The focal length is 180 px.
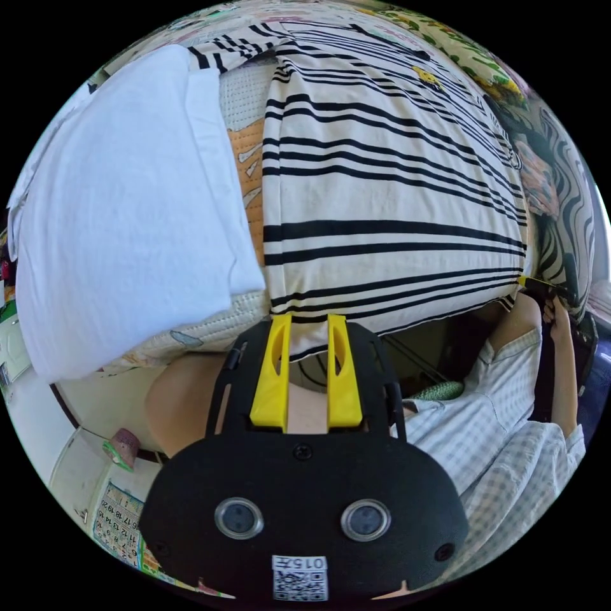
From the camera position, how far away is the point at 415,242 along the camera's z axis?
0.17m

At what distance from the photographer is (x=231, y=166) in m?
0.09

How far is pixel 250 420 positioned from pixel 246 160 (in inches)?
7.88

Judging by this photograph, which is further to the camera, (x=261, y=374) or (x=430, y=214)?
(x=430, y=214)

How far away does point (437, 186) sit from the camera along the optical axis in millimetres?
154

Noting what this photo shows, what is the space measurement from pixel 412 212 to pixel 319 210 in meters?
0.11

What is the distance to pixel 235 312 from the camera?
0.519 ft

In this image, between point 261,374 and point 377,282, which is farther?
point 377,282

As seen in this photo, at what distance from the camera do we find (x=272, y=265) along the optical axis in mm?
153

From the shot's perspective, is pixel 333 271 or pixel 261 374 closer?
pixel 261 374

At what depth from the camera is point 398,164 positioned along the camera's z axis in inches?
5.60

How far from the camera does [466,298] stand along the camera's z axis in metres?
0.22

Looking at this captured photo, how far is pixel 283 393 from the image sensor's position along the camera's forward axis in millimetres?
70

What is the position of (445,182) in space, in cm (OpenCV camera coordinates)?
(18.0, -16.7, 15.4)

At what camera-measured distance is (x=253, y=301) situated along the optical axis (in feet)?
0.52

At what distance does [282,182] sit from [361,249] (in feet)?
0.32

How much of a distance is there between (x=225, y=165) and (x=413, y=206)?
186 millimetres

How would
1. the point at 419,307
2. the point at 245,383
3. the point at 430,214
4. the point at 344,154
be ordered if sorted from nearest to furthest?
the point at 245,383 → the point at 344,154 → the point at 430,214 → the point at 419,307

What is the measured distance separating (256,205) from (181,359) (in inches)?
6.86

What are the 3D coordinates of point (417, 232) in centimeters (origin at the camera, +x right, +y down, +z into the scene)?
(12.2, -8.7, 16.7)

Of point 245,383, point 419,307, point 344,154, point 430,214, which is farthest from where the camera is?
point 419,307

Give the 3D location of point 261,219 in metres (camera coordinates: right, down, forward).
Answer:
(-0.042, -0.082, 0.147)
